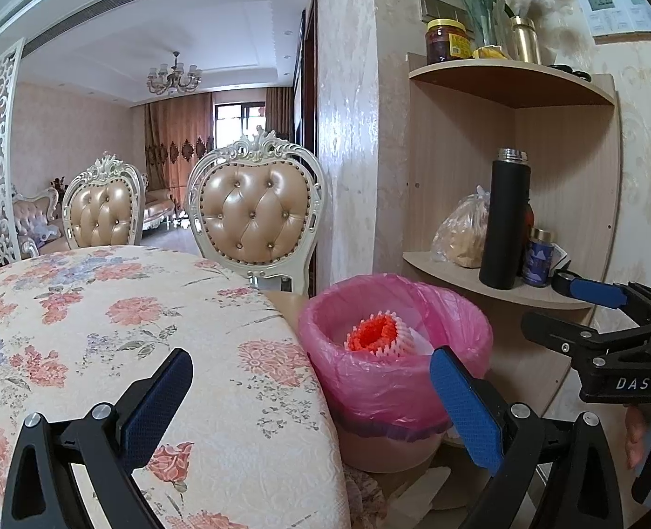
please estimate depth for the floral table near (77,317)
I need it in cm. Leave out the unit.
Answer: 32.3
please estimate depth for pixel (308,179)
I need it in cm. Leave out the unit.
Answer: 102.9
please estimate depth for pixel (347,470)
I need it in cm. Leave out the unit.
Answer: 32.0
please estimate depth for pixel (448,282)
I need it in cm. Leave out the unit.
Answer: 49.5
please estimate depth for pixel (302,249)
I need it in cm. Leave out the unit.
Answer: 107.3
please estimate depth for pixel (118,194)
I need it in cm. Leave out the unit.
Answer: 105.3
